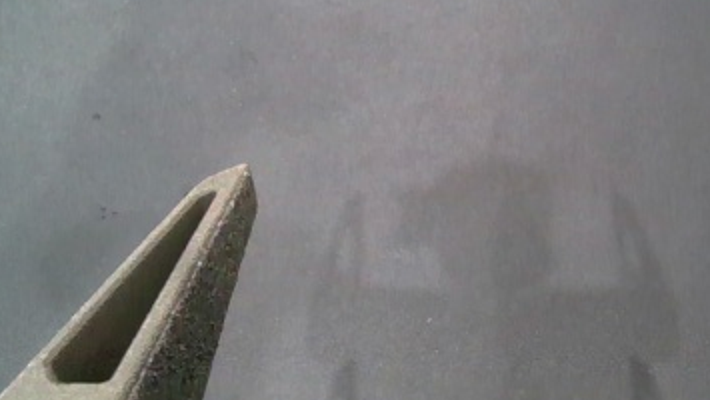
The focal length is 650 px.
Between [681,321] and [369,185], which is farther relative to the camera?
[369,185]

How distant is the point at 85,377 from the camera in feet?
0.283

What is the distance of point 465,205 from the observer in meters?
0.247

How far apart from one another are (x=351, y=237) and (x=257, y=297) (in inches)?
1.60

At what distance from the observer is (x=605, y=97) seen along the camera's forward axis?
0.257 m

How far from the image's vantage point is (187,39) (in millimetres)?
299

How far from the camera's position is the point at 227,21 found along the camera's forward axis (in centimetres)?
30.0

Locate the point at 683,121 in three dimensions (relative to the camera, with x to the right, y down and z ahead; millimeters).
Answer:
(132, -32, 248)

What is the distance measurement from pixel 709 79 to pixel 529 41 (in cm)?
7.7

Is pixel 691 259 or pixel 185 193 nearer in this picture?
pixel 691 259

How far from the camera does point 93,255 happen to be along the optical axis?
261 millimetres

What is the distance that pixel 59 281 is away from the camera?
25.8 centimetres

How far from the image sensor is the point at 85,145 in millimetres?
282

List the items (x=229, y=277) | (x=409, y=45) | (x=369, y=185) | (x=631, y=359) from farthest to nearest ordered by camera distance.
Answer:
(x=409, y=45) > (x=369, y=185) > (x=631, y=359) > (x=229, y=277)

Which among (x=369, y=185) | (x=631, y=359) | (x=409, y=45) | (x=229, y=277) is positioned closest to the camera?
(x=229, y=277)

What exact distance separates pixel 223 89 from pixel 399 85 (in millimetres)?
74

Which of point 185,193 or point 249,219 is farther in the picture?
point 185,193

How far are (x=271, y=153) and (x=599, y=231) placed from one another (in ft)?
0.435

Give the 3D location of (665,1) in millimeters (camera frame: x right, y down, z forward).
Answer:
(137, -88, 273)

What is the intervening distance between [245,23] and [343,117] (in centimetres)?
6.7

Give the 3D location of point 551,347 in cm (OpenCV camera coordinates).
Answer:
(6.9, 5.2, 22.0)

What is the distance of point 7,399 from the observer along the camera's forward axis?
79 millimetres

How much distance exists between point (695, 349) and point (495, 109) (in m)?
0.119
